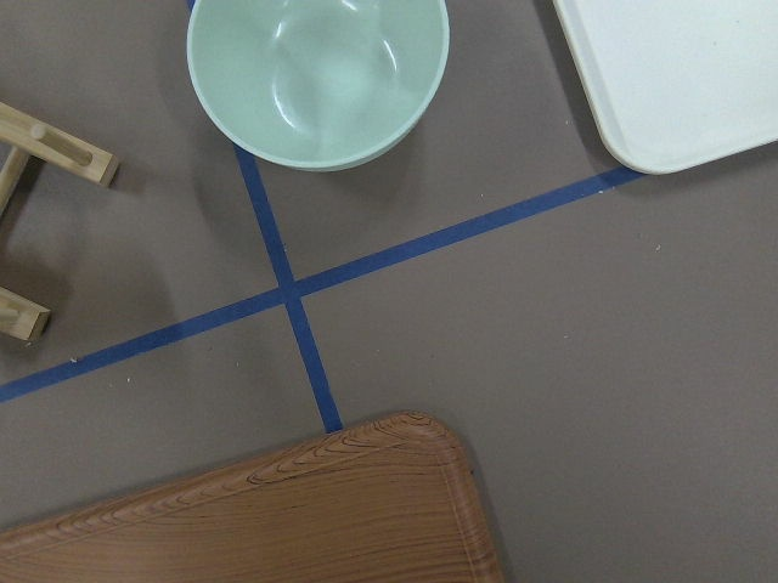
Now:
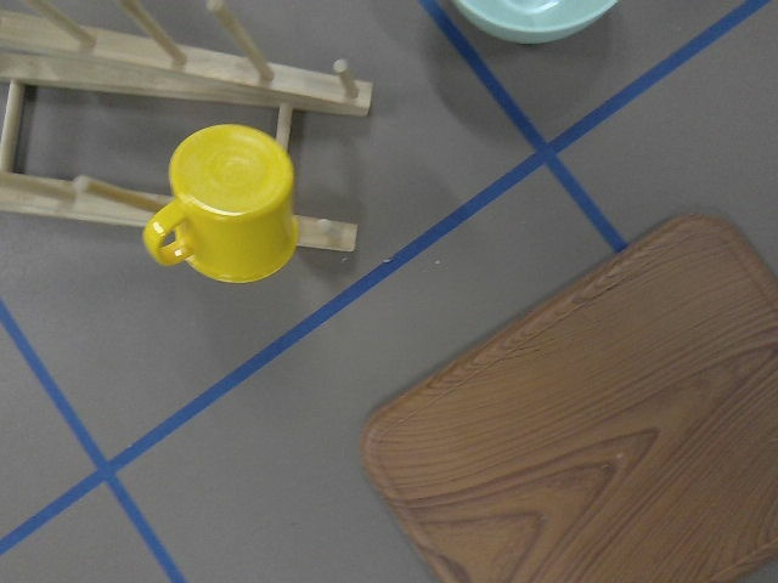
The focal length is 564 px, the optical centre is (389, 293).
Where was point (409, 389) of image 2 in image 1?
[48, 516]
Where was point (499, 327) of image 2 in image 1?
[170, 477]
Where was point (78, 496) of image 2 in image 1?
out of view
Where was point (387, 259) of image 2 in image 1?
[75, 357]
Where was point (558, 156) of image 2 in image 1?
[302, 299]
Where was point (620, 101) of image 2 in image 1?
[388, 260]
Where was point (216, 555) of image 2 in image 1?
out of view
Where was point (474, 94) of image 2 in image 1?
[233, 200]
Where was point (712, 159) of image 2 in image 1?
[467, 359]
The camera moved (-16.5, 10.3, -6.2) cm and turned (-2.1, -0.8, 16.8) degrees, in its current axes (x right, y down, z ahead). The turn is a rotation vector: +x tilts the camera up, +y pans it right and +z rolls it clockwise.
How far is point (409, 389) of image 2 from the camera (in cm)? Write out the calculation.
In image 1: (48, 516)
Lens distortion: small
Corrected for the turn = (48, 516) rotated by (2.1, 0.8, -16.8) degrees = (138, 576)
Parallax in x = 138 - 409 = -271 px
Pixels from centre = 138 - 389 = -251 px
Depth = (focal length × move right - pixels from centre × move ahead) / parallax = (564 × (-16.5) - (-251) × (-6.2)) / (-271) = (-9306 - 1556.2) / (-271) = -10862.2 / (-271) = 40.1 cm
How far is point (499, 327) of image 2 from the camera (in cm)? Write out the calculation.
In image 1: (170, 477)
Lens distortion: small
Corrected for the turn = (170, 477) rotated by (2.1, 0.8, -16.8) degrees = (240, 507)
Parallax in x = 240 - 499 = -259 px
Pixels from centre = 240 - 389 = -149 px
Depth = (focal length × move right - pixels from centre × move ahead) / parallax = (564 × (-16.5) - (-149) × (-6.2)) / (-259) = (-9306 - 923.8) / (-259) = -10229.8 / (-259) = 39.5 cm
